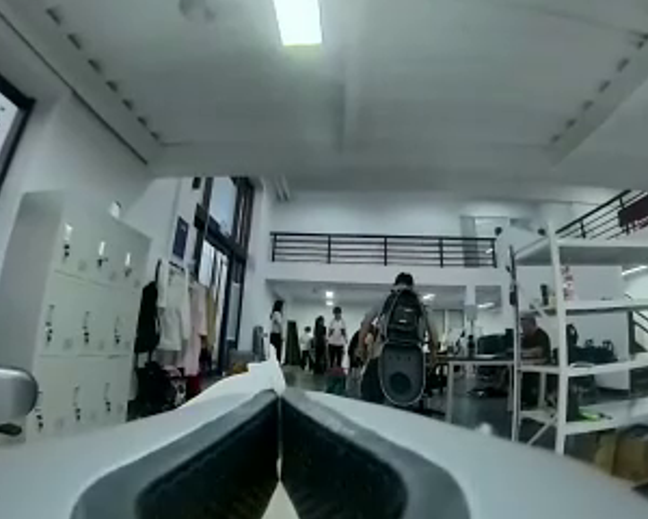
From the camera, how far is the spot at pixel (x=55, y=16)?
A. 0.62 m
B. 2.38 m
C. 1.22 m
C. 1.22 m
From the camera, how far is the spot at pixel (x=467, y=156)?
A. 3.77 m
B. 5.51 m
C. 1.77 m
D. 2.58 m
D. 2.58 m
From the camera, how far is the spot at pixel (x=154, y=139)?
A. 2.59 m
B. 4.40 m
A. 2.59 m
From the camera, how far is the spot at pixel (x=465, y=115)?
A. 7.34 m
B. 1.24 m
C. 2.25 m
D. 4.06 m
C. 2.25 m
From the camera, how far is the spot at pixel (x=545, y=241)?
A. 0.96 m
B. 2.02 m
B. 2.02 m
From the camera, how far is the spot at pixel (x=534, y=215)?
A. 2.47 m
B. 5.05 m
B. 5.05 m
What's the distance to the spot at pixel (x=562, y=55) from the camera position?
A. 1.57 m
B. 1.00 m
A. 1.57 m
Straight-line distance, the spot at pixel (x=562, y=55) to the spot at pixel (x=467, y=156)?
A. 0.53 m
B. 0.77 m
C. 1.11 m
C. 1.11 m
